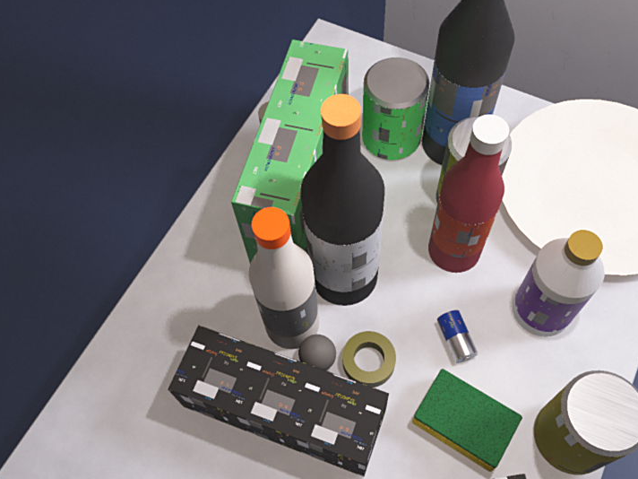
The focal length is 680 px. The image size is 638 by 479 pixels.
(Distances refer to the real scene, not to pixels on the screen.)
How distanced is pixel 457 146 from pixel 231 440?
38.1cm

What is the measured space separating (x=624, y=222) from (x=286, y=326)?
413 millimetres

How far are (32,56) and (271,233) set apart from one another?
1493 mm

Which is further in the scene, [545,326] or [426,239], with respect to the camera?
[426,239]

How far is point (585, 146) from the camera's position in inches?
32.98

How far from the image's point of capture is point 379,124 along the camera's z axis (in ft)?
2.570

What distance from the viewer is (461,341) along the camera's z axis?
70.9 cm

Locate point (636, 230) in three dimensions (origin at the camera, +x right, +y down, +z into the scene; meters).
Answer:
(0.363, -0.011, 0.783)

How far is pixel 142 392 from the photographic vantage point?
28.53 inches

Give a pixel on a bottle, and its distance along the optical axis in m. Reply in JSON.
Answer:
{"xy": [559, 283], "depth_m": 0.635}

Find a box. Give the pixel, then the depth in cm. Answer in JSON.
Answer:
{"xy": [280, 399], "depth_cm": 64.3}

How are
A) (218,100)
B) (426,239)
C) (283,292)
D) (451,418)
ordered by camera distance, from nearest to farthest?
(283,292), (451,418), (426,239), (218,100)

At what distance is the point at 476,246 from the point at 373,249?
125 millimetres

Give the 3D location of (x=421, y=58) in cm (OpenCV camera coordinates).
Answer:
(13.8, -24.4, 91.7)

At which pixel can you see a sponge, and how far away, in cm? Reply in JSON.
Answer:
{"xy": [467, 420], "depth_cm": 66.9}

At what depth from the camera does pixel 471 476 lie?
67.3 centimetres

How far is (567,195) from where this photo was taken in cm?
80.8

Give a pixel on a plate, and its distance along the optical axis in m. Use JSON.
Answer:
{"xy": [593, 180], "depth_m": 0.815}

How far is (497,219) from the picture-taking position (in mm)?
802

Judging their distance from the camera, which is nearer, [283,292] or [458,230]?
[283,292]

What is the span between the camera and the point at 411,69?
76.9cm
